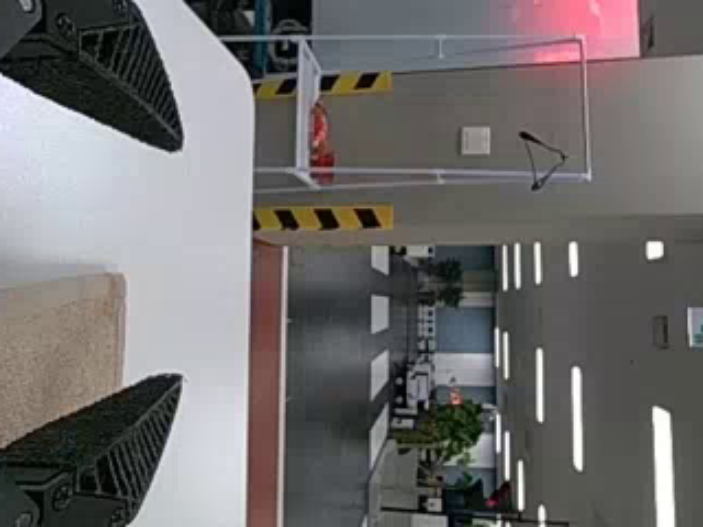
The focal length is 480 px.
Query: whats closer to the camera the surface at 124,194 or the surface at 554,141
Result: the surface at 124,194
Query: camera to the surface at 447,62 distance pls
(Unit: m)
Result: ~2.11 metres
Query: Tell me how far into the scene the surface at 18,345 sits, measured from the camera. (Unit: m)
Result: ~0.25 metres
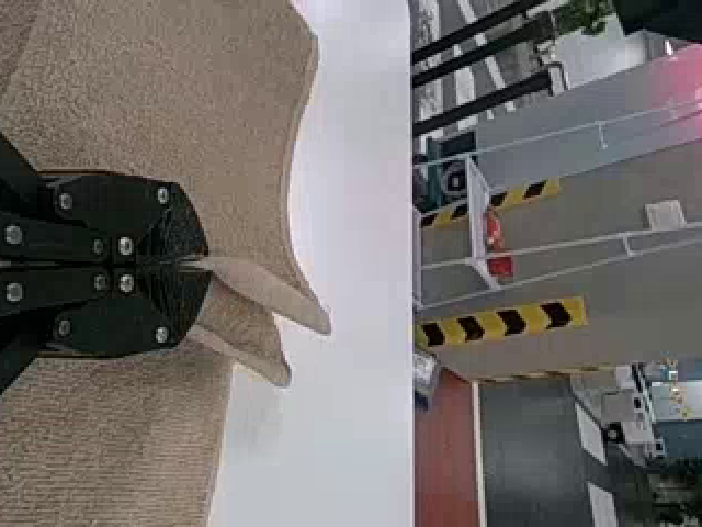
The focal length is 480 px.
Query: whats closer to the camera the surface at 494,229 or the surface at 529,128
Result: the surface at 494,229
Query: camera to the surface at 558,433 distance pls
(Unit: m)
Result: ~4.71 metres
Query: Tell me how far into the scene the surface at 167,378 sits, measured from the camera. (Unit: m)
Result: ~0.22 metres
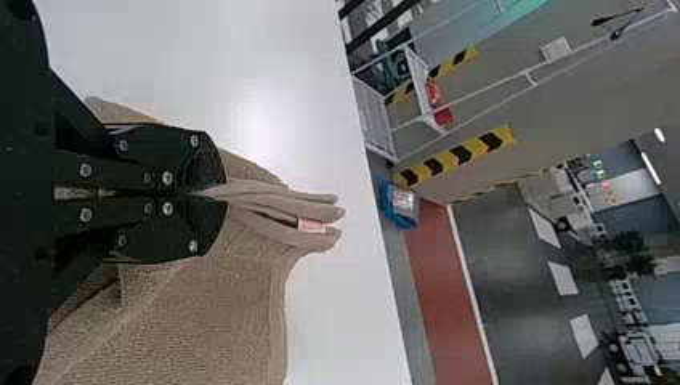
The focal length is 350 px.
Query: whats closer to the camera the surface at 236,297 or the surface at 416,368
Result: the surface at 236,297
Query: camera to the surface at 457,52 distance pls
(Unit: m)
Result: ~2.29 metres
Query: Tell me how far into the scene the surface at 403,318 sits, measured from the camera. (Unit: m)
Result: ~2.10 metres
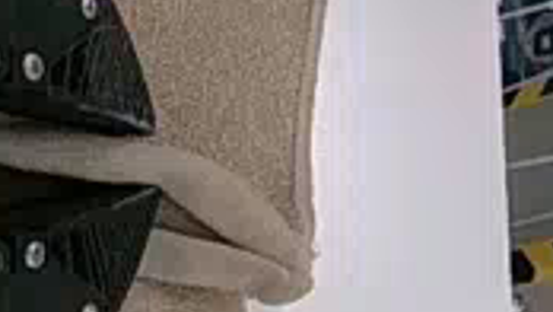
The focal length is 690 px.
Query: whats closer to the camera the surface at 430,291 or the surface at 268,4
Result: the surface at 268,4
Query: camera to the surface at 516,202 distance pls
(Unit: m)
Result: ~2.17 metres
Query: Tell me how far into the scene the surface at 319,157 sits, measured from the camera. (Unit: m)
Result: ~0.31 metres
